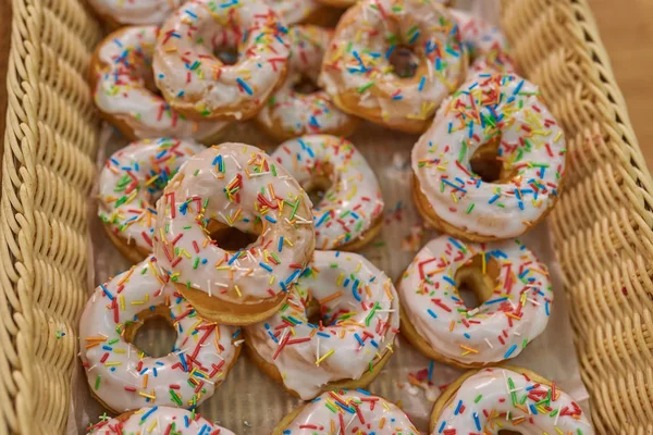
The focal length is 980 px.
1. Width of the ring donut @ (x=243, y=210) please. Roughly is fine. Say it as you would aloud.
eight centimetres
2. What's the distance to the ring donut @ (x=243, y=210) from the camera position? Roughly is fine. Say it as you would aloud.
fifty-one centimetres
